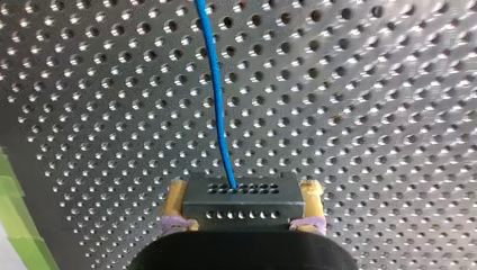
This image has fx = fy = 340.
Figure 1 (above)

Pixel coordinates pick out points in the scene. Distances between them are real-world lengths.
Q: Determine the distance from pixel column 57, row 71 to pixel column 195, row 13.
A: 12.3 cm
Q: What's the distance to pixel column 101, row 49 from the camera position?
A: 25.8 cm
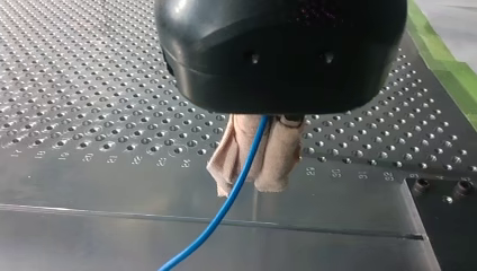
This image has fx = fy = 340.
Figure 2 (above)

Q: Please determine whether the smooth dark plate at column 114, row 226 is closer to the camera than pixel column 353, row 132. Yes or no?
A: yes
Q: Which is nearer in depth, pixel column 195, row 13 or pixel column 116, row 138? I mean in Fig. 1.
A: pixel column 195, row 13
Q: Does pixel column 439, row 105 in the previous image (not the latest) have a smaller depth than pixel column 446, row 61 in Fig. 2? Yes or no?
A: yes
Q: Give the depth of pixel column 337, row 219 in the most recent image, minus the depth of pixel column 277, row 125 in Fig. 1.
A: -4.5 cm
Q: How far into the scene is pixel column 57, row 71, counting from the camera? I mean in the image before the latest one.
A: 27.1 cm
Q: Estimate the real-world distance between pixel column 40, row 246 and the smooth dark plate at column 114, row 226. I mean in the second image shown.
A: 4.5 cm
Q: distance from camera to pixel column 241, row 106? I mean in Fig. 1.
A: 27.3 cm
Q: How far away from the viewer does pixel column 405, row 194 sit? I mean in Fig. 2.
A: 25.1 cm
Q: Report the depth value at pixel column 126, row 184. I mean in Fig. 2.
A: 25.5 cm
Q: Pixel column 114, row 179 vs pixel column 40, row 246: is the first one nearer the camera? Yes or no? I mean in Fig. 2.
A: no
